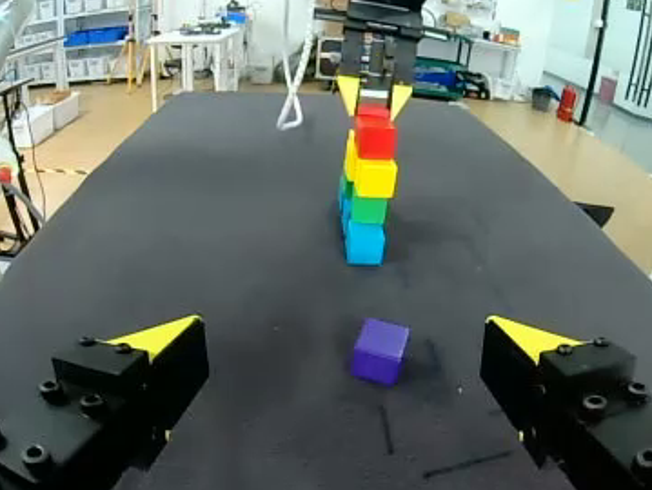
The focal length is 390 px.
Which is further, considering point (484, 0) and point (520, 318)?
point (484, 0)

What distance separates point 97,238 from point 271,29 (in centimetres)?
432.4

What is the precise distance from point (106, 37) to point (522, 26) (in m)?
5.286

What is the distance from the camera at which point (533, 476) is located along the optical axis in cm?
17.4

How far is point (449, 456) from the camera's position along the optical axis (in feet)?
0.633

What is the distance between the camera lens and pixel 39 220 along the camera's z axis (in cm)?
126.9

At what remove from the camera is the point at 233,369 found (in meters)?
0.242

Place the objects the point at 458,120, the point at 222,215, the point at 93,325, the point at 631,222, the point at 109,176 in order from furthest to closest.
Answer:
the point at 631,222
the point at 458,120
the point at 109,176
the point at 222,215
the point at 93,325

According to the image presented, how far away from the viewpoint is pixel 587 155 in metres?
2.886

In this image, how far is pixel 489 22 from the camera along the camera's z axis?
12.804 ft

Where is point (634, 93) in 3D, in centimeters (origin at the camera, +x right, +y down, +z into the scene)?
(320.3, -146.4, 279.6)

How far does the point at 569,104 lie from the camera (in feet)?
12.123

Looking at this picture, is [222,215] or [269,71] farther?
[269,71]

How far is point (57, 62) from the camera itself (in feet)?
11.634

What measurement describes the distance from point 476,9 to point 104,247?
196.03 inches

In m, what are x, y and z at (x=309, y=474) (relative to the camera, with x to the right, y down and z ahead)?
(-0.011, 0.127, 0.184)

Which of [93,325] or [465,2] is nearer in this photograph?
[93,325]

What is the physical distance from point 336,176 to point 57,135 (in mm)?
3261

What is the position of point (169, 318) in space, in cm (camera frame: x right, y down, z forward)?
(-11.8, 5.8, 27.2)

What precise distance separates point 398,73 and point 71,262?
0.360 metres

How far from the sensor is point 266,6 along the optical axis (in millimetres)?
3724

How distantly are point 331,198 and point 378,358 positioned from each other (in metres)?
0.244

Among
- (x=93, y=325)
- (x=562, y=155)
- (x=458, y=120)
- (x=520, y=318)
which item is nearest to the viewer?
(x=93, y=325)
